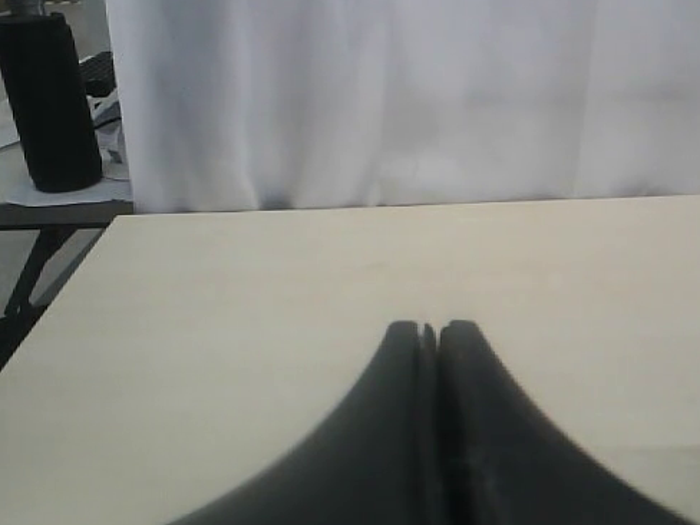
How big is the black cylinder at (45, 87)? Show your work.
Actual size ≈ 18.7 cm
Edges: (26, 15), (73, 190)
Apparent size = √((73 − 26)² + (190 − 15)²) = 181 px
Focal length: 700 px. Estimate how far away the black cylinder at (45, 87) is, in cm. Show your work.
Distance from the camera = focal length × actual size ÷ apparent size = 700 × 18.7 ÷ 181 = 72.3 cm
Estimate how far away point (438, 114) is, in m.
0.66
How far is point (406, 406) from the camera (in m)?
0.09
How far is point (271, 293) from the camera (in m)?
0.55
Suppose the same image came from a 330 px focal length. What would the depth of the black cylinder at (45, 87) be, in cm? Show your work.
Distance from the camera = focal length × actual size ÷ apparent size = 330 × 18.7 ÷ 181 = 34.1 cm
